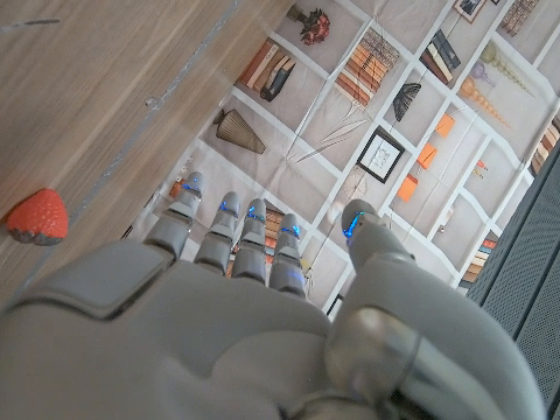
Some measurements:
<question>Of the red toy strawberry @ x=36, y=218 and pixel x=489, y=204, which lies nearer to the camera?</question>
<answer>I'd say the red toy strawberry @ x=36, y=218.</answer>
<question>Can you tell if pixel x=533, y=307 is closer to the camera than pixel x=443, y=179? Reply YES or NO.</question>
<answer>NO</answer>
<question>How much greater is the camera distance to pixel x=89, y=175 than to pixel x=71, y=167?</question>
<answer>By about 3.8cm.</answer>
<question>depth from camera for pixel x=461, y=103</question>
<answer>I'd estimate 76.7cm.</answer>
